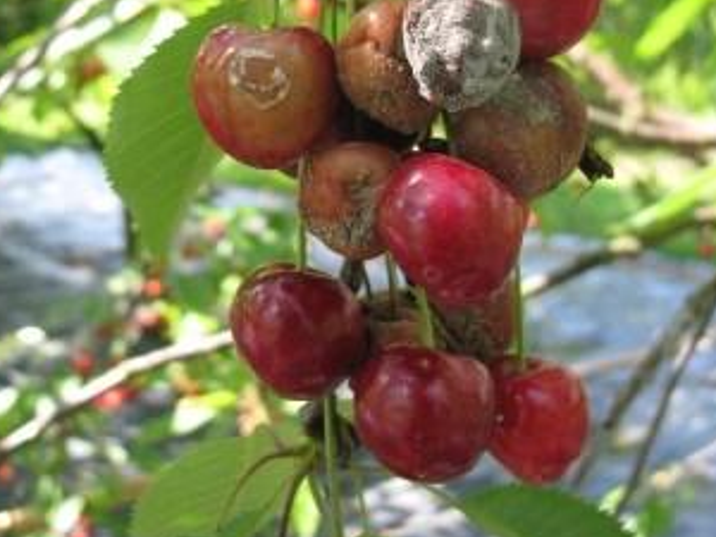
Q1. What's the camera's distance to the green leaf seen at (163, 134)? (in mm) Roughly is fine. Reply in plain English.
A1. In this image, the depth of the green leaf seen at (163, 134) is roughly 369 millimetres.

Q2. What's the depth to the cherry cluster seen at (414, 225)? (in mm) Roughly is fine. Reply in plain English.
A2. The estimated depth of the cherry cluster seen at (414, 225) from the camera is 297 millimetres.

